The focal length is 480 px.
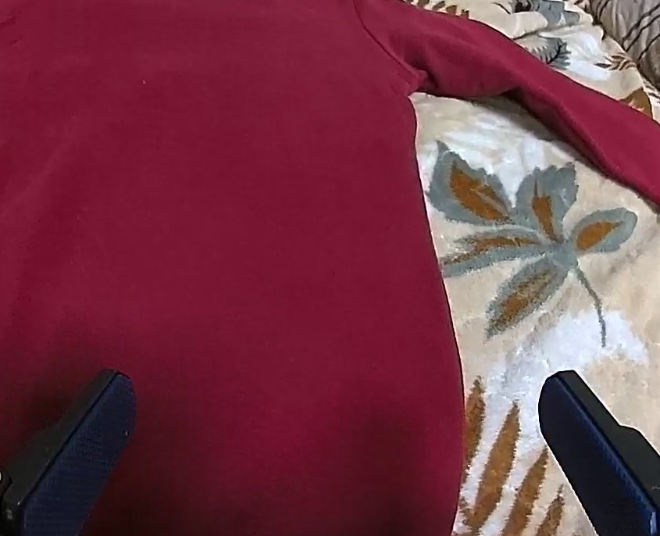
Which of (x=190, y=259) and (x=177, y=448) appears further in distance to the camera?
(x=190, y=259)

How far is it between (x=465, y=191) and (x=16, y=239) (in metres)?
0.25

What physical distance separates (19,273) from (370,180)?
184mm

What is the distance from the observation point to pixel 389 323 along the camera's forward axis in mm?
206

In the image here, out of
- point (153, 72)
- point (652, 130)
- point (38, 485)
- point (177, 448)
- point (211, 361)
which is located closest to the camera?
point (38, 485)

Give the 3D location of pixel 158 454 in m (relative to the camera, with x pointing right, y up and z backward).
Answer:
(-0.059, -0.066, -0.152)

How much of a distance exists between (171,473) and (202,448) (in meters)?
0.01

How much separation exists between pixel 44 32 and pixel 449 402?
0.38 m

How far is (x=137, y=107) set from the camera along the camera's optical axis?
26.0cm

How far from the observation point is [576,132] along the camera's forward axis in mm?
313

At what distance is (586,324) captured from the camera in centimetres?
22.7

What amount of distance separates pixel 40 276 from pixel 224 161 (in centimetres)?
11.2

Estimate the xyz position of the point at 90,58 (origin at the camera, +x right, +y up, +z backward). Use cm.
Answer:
(-16.9, 14.5, -28.6)

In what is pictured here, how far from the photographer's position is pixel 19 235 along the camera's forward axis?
0.19m

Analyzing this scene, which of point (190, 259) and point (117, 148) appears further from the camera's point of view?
point (117, 148)

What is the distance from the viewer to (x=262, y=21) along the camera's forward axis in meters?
0.35

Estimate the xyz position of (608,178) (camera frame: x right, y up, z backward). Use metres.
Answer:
(0.208, 0.064, -0.313)

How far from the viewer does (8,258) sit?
0.600ft

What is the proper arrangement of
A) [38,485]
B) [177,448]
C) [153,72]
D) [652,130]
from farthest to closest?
[652,130] > [153,72] > [177,448] > [38,485]

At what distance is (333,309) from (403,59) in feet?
0.76

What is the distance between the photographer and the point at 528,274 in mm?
246

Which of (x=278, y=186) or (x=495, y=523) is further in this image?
(x=278, y=186)

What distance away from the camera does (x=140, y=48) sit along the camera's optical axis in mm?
302
